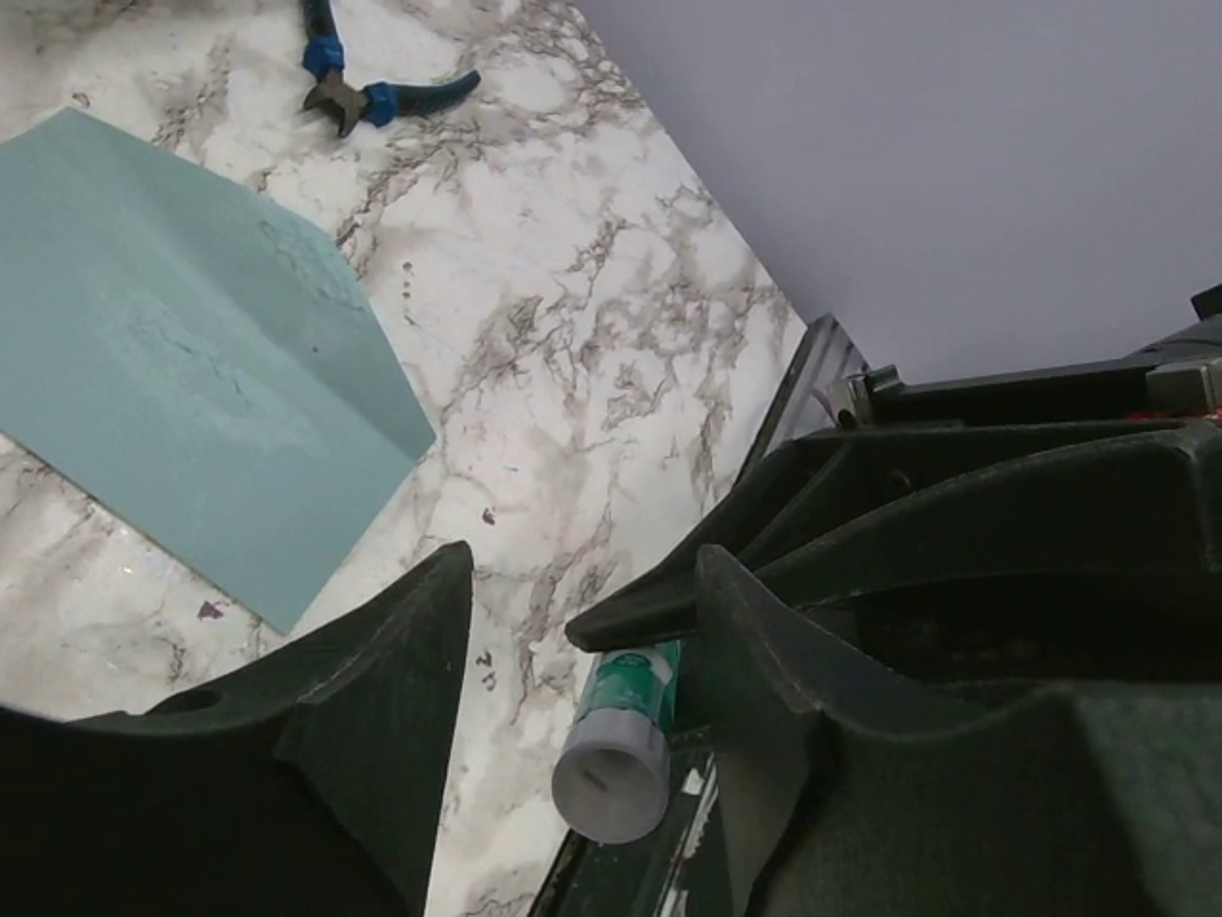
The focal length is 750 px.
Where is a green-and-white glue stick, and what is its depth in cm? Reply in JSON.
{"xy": [613, 768], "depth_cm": 12.5}
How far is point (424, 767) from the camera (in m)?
0.114
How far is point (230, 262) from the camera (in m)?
0.359
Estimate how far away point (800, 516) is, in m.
0.171
